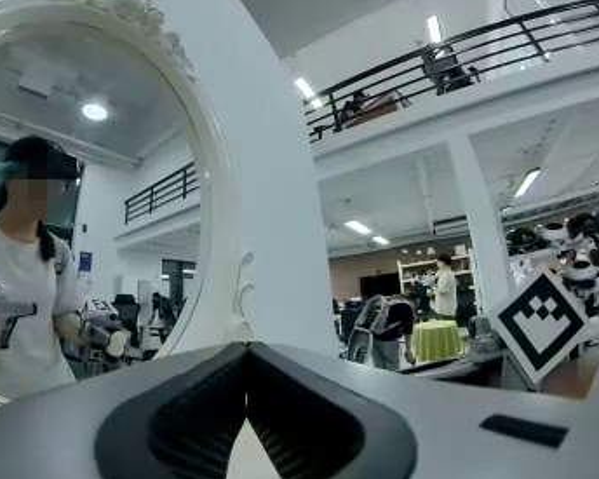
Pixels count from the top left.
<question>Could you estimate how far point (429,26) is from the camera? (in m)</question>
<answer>Around 3.46 metres.</answer>
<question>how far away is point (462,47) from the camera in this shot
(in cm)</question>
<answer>I'd say 265 centimetres.</answer>
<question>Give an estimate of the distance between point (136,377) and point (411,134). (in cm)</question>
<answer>They're about 311 centimetres apart.</answer>
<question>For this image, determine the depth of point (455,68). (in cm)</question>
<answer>About 262 centimetres.</answer>
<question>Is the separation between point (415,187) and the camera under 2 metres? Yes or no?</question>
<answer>no</answer>
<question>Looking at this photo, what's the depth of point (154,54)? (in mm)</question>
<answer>Approximately 357 millimetres.</answer>
